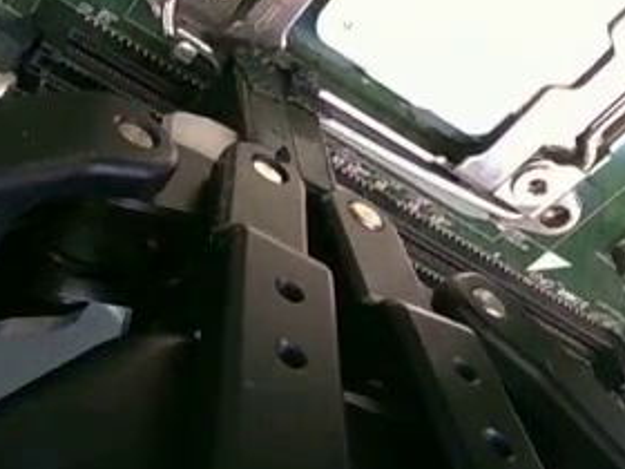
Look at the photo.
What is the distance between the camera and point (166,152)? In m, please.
0.110 m
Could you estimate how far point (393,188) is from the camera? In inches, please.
6.8 in
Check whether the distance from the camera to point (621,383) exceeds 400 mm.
nope
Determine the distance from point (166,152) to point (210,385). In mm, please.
41 mm
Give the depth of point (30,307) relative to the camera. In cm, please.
10.3 cm
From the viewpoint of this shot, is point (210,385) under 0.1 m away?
yep
